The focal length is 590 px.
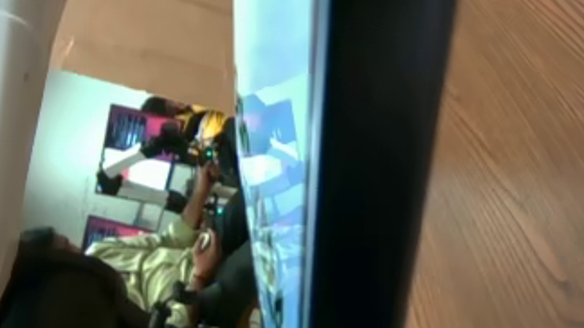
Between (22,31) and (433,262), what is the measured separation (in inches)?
20.13

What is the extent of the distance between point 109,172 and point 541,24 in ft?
7.480

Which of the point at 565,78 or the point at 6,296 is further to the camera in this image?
the point at 565,78

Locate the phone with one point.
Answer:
(374, 114)

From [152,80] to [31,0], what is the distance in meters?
0.640

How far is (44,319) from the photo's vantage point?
0.288 m

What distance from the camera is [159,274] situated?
211.2 centimetres

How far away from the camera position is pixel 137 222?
3.123 m

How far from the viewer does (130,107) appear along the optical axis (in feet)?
10.044

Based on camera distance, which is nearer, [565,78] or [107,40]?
[565,78]

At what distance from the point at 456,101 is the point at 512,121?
11.8 cm

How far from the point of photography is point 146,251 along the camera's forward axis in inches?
86.28

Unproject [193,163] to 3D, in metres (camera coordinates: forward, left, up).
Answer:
(2.812, 0.467, 0.004)

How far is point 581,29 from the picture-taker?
0.483 meters

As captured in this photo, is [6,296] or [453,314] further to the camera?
[453,314]

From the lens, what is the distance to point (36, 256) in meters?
0.314

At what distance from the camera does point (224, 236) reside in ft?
6.709

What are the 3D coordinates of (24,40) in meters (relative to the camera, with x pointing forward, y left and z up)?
(0.204, 0.093, 0.043)
